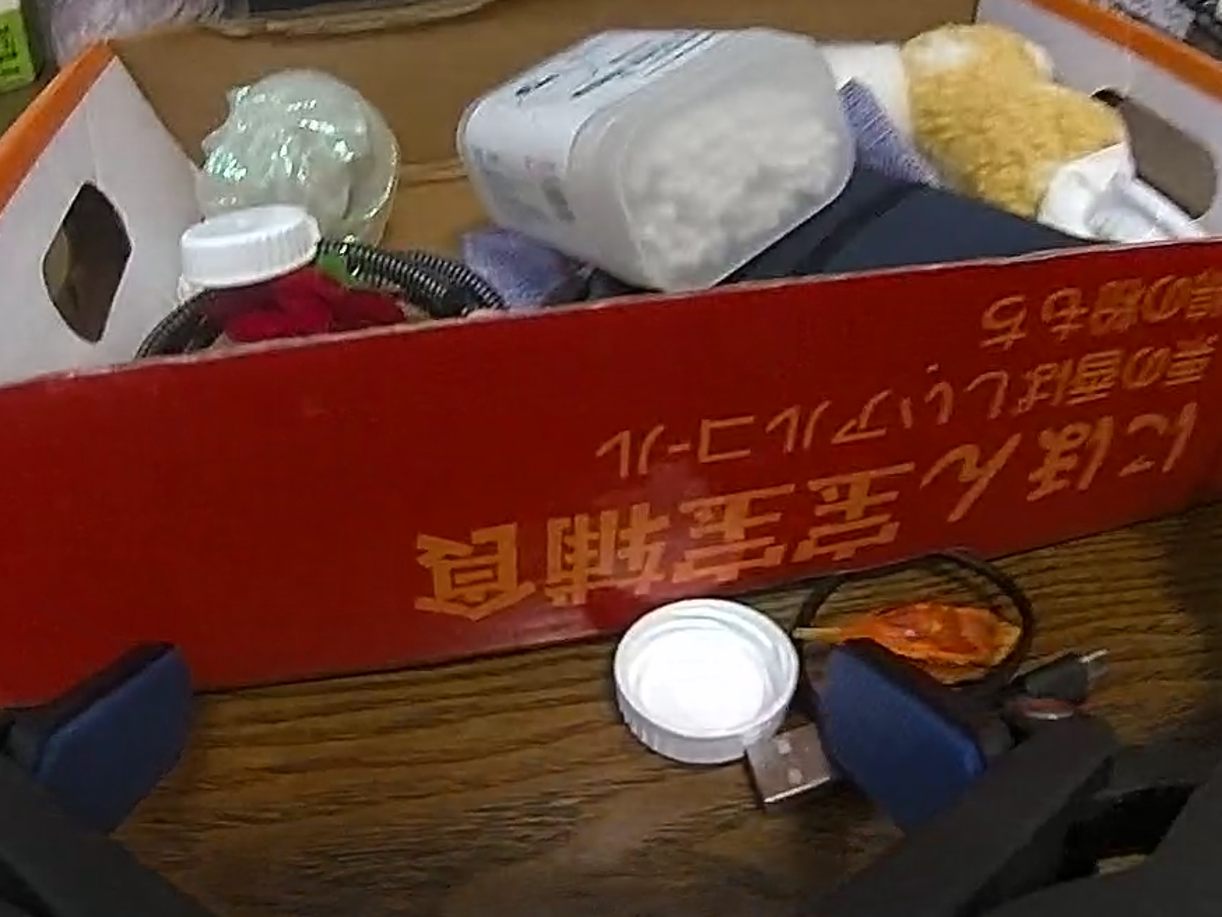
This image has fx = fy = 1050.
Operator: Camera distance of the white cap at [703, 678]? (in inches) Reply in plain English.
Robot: Approximately 6.5 in.
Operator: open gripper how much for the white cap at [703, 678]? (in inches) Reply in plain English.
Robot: Around 1.2 in, I'd say.
